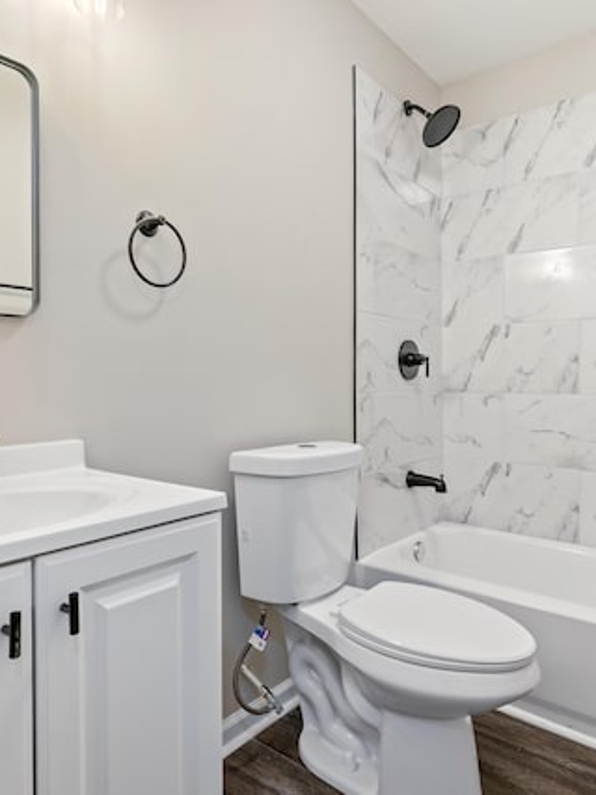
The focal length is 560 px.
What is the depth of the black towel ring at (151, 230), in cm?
143.5
